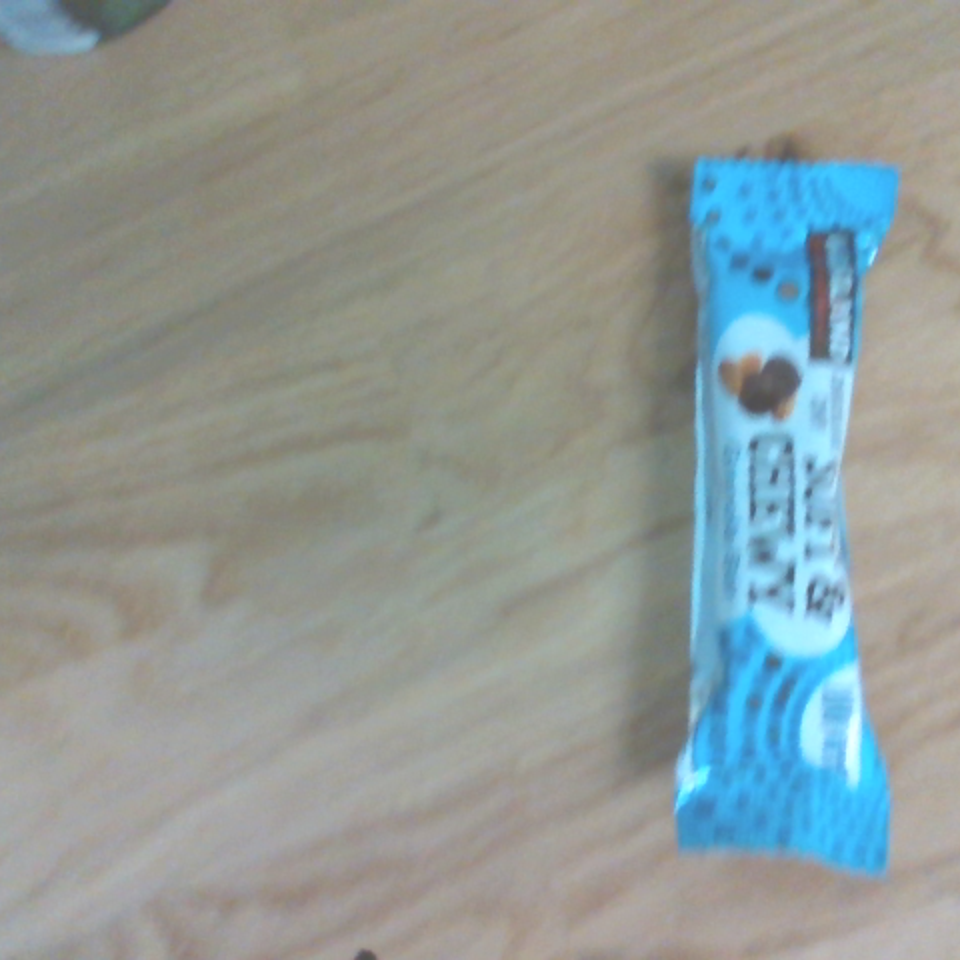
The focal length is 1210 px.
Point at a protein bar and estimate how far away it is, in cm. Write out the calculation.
Pixel: (791, 513)
Edge pixels: (781, 854), (799, 164)
Apparent size = √((799 - 781)² + (854 - 164)²) = 690 px
Real size ≈ 14.4 cm
Depth = focal length · real size / apparent size = 1210 · 14.4 / 690 = 25.3 cm
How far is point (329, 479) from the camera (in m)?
0.273
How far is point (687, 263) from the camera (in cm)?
27.2
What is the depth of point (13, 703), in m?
0.271
